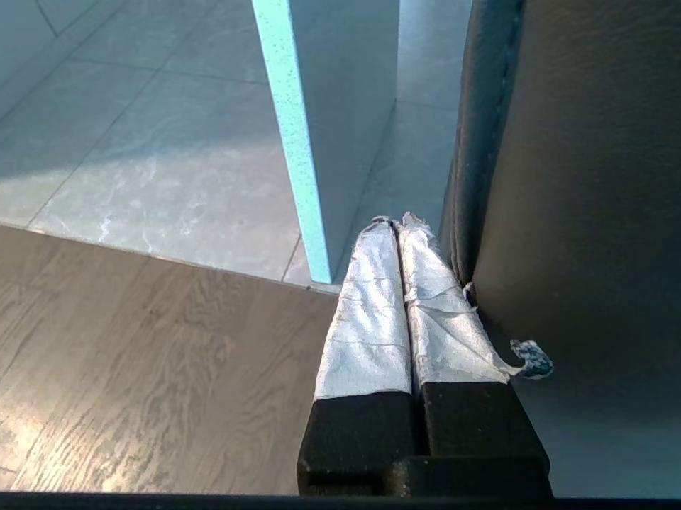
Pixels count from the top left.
the spot at (435, 28) camera range = 1347 mm
depth at the spot at (385, 194) = 1011 mm
farther item, the spot at (278, 55) vs the spot at (72, 199) = the spot at (72, 199)
est. distance the spot at (278, 55) to the spot at (435, 28) = 1012 mm
distance between the spot at (72, 199) and the spot at (39, 207) = 78 mm
distance from camera to the spot at (77, 433) = 783 mm
camera-to-spot at (39, 207) distance = 1098 mm
viewer distance to the spot at (246, 64) = 1331 mm
